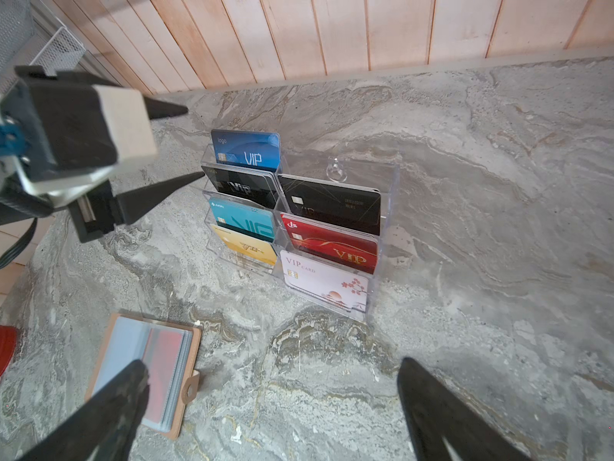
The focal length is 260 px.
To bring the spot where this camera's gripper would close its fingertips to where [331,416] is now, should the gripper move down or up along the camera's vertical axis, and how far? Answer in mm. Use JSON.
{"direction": "down", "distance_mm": 105}

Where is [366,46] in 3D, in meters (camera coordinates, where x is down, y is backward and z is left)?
(-0.249, -0.384, -0.082)

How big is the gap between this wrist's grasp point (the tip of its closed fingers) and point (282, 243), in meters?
0.17

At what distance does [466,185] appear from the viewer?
0.28 m

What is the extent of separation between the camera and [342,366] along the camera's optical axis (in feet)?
0.82

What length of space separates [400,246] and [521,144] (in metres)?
0.15

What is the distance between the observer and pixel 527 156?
0.28m

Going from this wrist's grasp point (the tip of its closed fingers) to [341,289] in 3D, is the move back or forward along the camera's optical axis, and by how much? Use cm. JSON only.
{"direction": "forward", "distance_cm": 14.5}

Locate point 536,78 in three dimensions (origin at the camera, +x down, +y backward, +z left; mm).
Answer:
(-149, -305, -237)

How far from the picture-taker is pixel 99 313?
35.9 centimetres

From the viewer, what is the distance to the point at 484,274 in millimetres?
249

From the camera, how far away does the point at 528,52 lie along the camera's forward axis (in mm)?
346

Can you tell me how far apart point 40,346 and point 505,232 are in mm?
647

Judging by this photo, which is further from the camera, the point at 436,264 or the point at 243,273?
the point at 243,273

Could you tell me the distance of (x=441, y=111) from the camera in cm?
32.3

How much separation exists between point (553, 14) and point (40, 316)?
81.6 centimetres

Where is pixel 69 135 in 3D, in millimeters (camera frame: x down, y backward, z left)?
(-36, -90, 95)

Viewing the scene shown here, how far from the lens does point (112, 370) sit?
30.1cm

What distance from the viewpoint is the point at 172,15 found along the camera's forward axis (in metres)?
0.41

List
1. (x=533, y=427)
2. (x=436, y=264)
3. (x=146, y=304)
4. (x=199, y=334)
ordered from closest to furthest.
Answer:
(x=533, y=427) → (x=436, y=264) → (x=199, y=334) → (x=146, y=304)

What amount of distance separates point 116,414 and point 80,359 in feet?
1.34

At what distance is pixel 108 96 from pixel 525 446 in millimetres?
320

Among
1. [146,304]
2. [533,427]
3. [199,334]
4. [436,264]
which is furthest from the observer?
[146,304]

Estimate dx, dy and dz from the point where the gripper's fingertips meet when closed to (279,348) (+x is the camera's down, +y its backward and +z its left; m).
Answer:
(0.066, -0.175, 0.016)

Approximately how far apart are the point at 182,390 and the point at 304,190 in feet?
0.75

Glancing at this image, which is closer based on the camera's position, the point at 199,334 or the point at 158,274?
the point at 199,334
